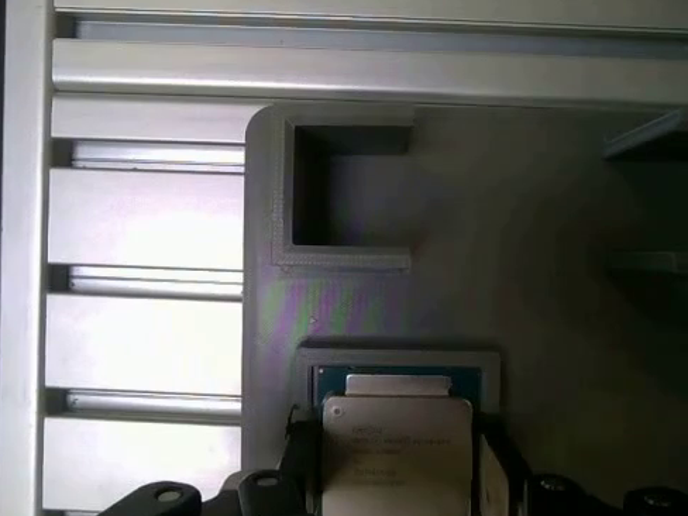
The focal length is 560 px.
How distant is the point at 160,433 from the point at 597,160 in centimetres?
15.9

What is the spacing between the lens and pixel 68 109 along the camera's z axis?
17.6 cm

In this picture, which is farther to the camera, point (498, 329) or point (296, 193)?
point (498, 329)

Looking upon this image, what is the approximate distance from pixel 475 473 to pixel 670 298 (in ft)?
0.256

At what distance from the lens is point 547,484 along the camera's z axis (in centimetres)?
10.8

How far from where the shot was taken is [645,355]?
0.164 meters

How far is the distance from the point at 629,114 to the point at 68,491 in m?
0.212

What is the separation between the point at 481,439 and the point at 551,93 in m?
0.106

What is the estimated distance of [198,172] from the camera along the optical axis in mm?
175

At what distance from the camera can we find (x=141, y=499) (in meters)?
0.099

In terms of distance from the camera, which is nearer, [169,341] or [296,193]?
[296,193]

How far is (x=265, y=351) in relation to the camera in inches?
6.56

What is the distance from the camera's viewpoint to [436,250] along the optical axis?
0.166m

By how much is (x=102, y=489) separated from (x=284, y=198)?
0.119 metres

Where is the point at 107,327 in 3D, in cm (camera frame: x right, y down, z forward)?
(-7.5, 2.2, 17.7)

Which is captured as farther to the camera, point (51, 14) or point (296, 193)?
point (51, 14)

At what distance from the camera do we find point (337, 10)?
173 millimetres

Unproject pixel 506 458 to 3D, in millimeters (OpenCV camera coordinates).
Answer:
(39, 48, 131)

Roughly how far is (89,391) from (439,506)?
0.377 ft

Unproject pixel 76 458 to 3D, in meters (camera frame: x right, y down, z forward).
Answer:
(-0.086, 0.065, 0.177)

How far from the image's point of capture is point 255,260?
168mm
